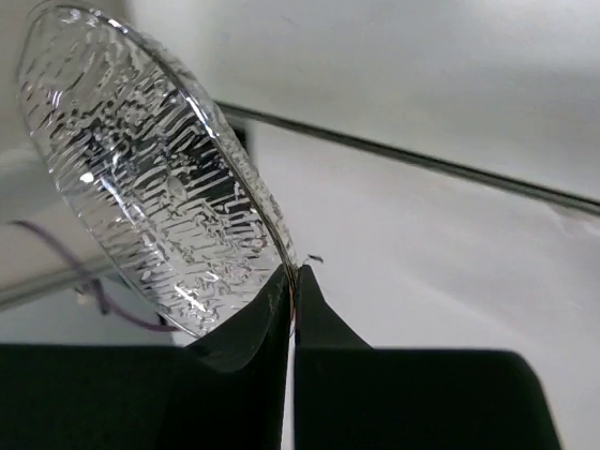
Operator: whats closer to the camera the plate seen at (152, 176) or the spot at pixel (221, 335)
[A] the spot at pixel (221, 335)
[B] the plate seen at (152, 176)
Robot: [A]
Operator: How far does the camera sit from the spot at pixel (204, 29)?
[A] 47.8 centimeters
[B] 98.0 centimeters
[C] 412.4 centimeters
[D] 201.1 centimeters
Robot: [A]
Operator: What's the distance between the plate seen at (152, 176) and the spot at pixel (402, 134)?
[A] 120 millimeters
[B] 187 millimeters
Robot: [B]
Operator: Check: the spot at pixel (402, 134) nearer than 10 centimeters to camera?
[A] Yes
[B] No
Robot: [B]
